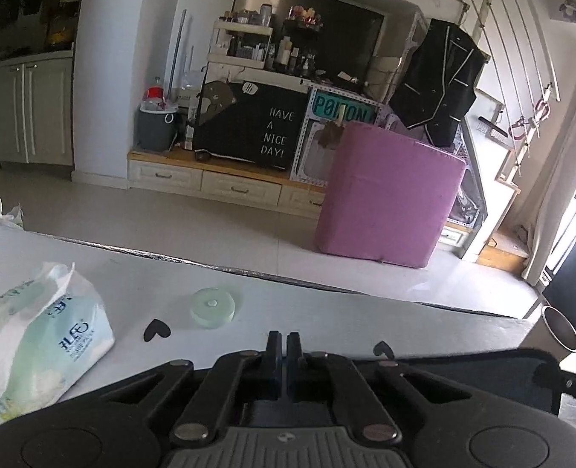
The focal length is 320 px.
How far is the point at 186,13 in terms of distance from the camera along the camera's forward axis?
5.639 ft

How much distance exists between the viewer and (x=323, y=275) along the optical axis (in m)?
1.650

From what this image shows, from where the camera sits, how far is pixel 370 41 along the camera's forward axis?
182.8 cm

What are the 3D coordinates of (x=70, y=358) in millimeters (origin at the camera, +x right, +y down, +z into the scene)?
(-183, 99, 206)

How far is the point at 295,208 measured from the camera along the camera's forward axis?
200.7cm

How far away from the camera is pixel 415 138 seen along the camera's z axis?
168.8cm

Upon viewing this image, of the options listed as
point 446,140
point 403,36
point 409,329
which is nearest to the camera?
point 409,329

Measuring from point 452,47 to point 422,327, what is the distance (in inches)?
66.02

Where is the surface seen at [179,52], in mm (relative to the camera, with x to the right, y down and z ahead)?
(-740, -1281, 1862)

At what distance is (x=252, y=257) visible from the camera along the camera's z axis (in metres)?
1.624

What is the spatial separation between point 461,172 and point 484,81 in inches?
24.22

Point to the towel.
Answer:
[478, 370]

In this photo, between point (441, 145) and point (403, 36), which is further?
point (441, 145)

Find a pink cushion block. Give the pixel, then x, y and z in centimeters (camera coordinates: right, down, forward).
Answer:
(389,193), at (54.5, -22.7, 166.0)

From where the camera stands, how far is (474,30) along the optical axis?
132.1cm

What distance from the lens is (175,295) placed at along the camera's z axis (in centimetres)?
34.8

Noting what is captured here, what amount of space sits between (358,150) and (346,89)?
17.76 inches

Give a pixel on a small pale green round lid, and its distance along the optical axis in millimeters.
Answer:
(212, 307), 331 millimeters

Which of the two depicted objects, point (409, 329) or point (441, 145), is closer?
point (409, 329)

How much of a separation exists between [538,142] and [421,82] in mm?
1616
